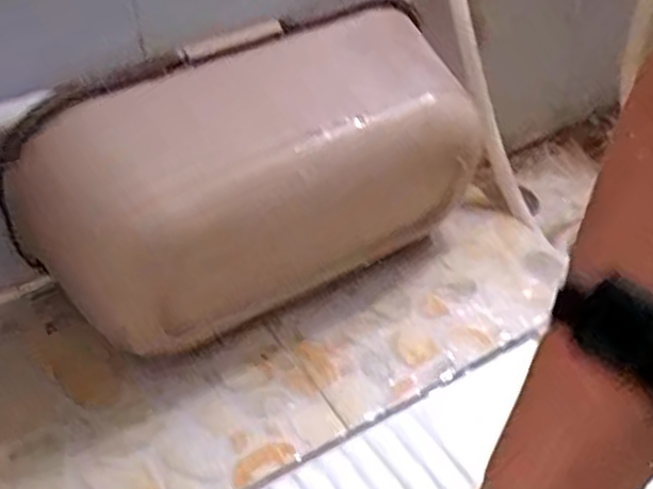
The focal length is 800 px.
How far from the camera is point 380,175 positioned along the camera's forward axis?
68.3 centimetres

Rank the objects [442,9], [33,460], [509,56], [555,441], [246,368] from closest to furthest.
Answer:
1. [555,441]
2. [33,460]
3. [246,368]
4. [442,9]
5. [509,56]

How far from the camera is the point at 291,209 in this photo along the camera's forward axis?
642 millimetres

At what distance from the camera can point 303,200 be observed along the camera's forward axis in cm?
64.3

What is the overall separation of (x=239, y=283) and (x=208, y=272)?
0.039 meters

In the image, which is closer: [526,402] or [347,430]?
[526,402]

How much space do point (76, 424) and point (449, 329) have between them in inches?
13.12

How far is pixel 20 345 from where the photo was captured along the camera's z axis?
2.303ft

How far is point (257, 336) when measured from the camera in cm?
71.6

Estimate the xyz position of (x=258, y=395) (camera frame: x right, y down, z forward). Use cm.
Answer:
(-5.8, 12.9, 67.9)

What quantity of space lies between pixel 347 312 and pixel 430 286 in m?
0.085

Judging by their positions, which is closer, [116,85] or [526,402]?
[526,402]

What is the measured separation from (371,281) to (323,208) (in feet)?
0.428

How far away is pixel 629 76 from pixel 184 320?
537mm

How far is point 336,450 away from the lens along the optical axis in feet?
2.107

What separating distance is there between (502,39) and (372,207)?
1.424ft

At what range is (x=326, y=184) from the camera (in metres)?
0.651

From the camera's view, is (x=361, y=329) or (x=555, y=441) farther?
(x=361, y=329)

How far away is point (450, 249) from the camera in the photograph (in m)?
0.806

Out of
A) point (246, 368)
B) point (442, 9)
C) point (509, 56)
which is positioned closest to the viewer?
point (246, 368)

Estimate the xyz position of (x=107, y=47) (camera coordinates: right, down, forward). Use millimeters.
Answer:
(-169, -152, 612)

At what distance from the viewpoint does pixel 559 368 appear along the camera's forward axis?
1.185ft

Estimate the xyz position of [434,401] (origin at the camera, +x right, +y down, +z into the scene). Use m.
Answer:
(0.090, 0.132, 0.677)
